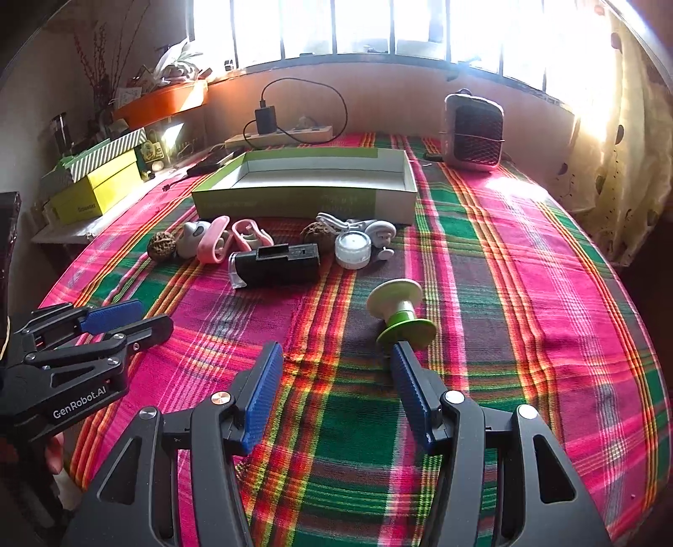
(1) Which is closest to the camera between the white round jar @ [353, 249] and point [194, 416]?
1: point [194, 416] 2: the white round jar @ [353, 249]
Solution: 1: point [194, 416]
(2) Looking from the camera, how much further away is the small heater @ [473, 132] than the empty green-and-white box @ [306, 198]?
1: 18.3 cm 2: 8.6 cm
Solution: 2: 8.6 cm
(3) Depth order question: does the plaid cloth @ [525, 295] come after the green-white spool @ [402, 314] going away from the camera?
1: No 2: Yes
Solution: 2: Yes
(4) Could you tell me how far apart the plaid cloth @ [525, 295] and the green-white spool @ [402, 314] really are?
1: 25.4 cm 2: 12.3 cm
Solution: 2: 12.3 cm
